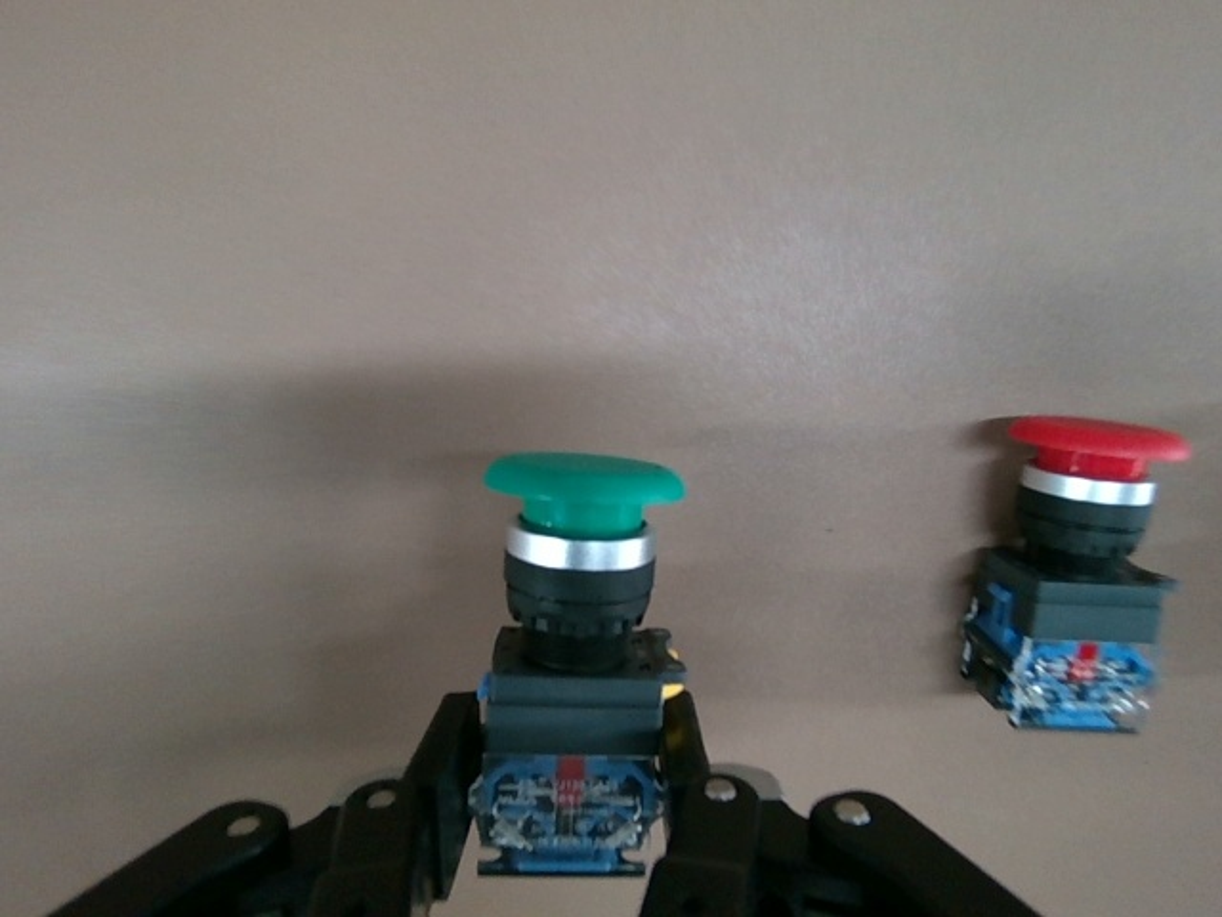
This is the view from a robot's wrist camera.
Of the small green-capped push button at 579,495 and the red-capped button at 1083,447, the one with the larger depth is the red-capped button.
